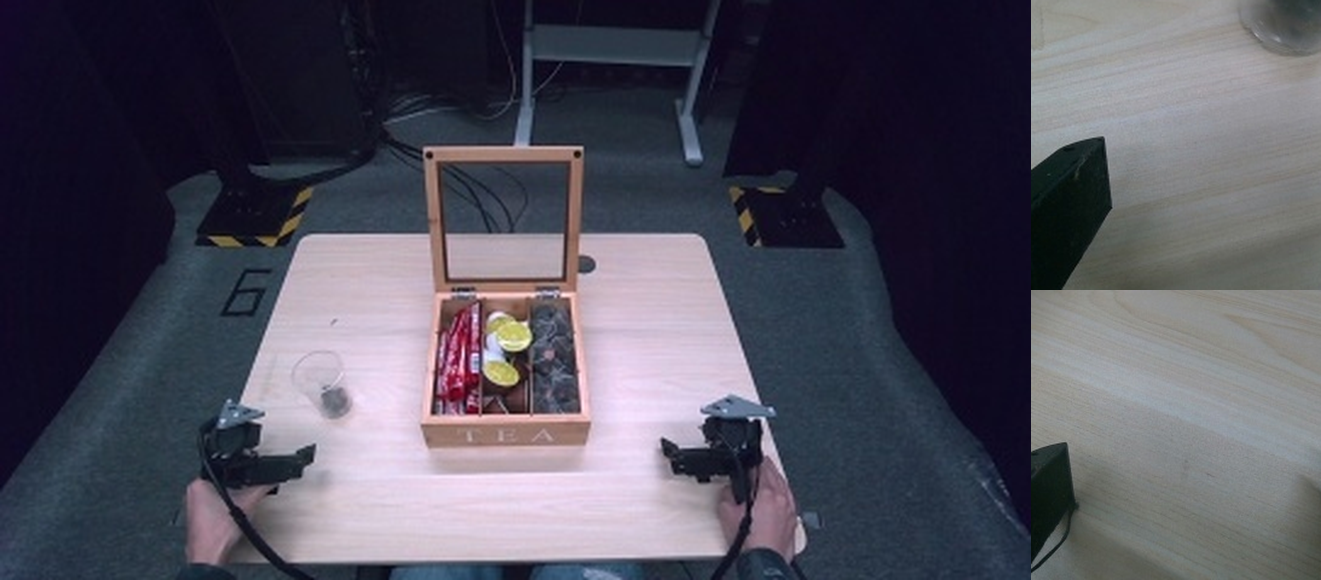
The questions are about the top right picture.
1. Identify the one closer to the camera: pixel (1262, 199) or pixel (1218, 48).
Pixel (1262, 199)
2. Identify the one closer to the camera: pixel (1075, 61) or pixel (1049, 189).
Pixel (1049, 189)
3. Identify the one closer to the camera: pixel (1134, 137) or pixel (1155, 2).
Pixel (1134, 137)
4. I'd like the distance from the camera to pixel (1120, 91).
Approximately 13.4 cm
